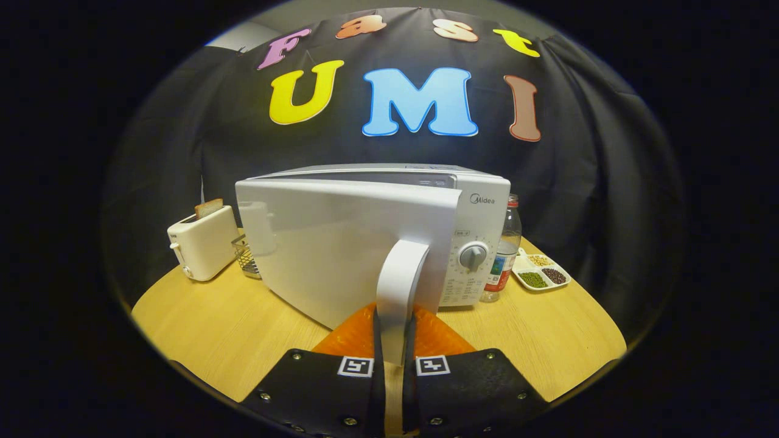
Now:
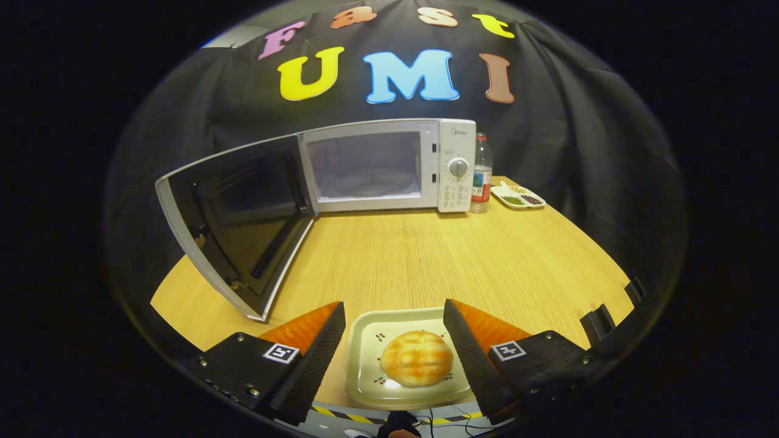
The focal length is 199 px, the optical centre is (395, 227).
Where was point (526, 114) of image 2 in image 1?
[552, 156]
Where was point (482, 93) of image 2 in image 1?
[505, 129]
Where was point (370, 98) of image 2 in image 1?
[366, 129]
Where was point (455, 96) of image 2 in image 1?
[473, 131]
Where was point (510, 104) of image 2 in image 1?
[535, 143]
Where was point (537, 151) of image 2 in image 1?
[562, 204]
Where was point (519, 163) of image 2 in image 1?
[539, 219]
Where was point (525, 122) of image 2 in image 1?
[551, 167]
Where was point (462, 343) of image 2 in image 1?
on the gripper
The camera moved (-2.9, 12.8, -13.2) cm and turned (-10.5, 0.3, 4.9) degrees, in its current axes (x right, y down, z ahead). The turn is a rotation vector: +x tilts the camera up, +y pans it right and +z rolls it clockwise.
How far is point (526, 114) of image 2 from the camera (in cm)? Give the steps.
In image 1: (552, 156)
Lens distortion: too large to triangulate
Depth ≈ 54.1 cm
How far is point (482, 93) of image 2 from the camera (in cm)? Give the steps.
In image 1: (505, 129)
Lens distortion: too large to triangulate
Depth ≈ 53.7 cm
